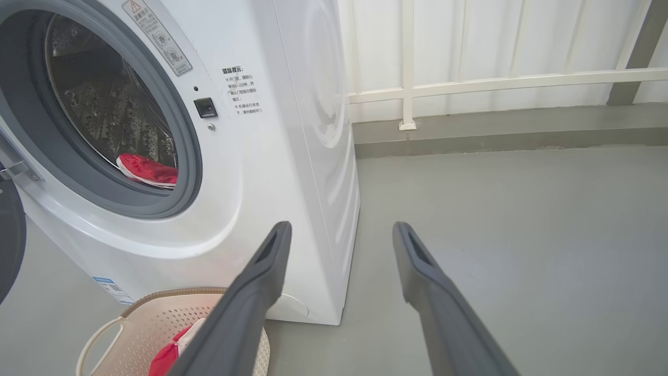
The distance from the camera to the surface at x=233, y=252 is 39.1 centimeters.
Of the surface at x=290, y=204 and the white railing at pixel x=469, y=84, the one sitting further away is the white railing at pixel x=469, y=84.
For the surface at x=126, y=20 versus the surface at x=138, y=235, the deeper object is the surface at x=138, y=235.
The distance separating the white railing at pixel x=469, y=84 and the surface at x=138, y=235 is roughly 104.6 centimeters.
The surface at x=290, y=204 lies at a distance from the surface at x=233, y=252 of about 15.0 centimeters.
